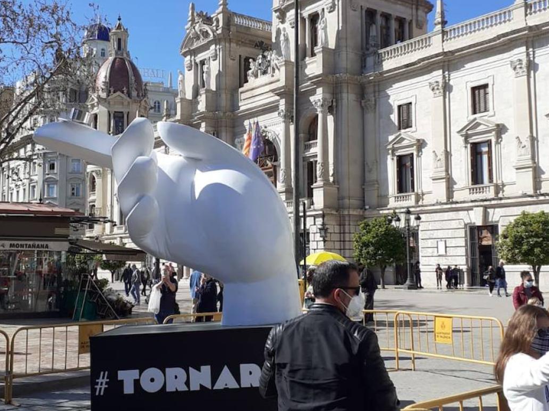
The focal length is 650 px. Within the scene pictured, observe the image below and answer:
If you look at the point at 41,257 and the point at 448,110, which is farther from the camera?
the point at 448,110

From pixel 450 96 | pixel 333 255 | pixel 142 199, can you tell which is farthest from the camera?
pixel 450 96

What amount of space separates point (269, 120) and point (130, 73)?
25147mm

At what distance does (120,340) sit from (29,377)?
13.7 feet

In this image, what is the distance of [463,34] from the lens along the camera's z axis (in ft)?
114

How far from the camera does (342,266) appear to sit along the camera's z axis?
135 inches

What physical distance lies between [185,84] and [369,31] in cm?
1715

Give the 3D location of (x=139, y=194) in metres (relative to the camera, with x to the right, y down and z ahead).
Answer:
(-1.38, -0.11, 6.61)

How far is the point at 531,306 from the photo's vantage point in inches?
153

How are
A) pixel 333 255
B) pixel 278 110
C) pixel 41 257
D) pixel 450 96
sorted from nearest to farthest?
1. pixel 333 255
2. pixel 41 257
3. pixel 450 96
4. pixel 278 110

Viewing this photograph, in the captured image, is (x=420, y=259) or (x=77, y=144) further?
(x=420, y=259)

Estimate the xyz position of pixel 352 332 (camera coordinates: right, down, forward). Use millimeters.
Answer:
(384, 624, 3210)

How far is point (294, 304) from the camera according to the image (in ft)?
23.1

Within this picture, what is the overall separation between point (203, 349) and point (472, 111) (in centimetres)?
3072

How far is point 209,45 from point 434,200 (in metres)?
23.6

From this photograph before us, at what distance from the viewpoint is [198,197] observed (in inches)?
263

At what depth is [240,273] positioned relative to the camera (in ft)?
21.7

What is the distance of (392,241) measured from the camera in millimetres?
34448

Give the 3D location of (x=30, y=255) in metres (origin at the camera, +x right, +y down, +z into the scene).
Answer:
(-7.70, 1.59, 20.43)

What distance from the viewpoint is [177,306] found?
45.8 ft

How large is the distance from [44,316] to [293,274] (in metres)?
15.4

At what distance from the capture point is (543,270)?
30.3 metres

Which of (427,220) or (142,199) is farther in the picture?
(427,220)
